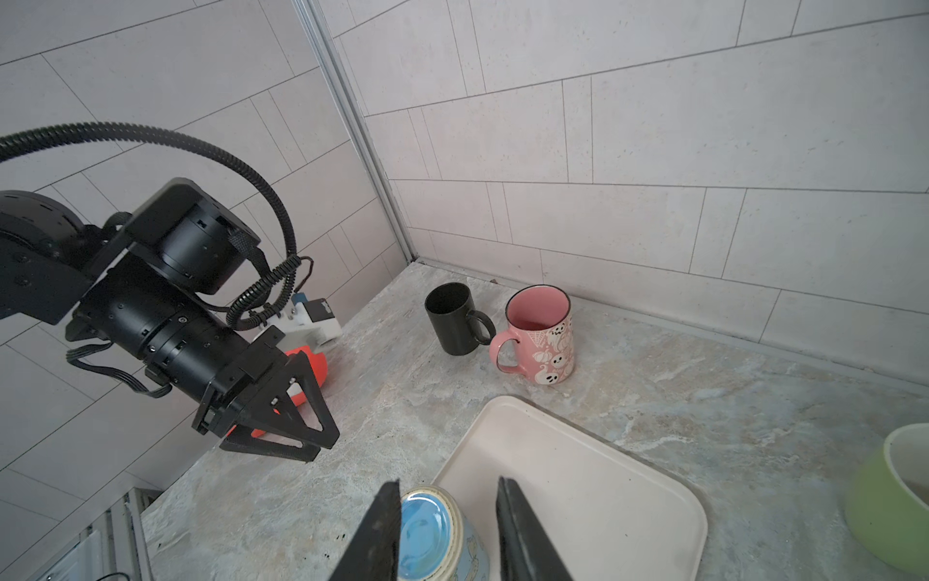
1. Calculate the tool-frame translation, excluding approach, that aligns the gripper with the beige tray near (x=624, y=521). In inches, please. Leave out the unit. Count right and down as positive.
7.4, 10.4
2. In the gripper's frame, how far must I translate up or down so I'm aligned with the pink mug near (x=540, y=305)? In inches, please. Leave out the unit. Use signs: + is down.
5.0
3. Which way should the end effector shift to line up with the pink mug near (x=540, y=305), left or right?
right
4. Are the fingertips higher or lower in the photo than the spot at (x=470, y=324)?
lower
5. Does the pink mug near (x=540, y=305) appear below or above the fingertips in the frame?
above
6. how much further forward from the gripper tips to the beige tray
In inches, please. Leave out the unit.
6.3
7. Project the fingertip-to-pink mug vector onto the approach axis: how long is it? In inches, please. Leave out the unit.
14.8
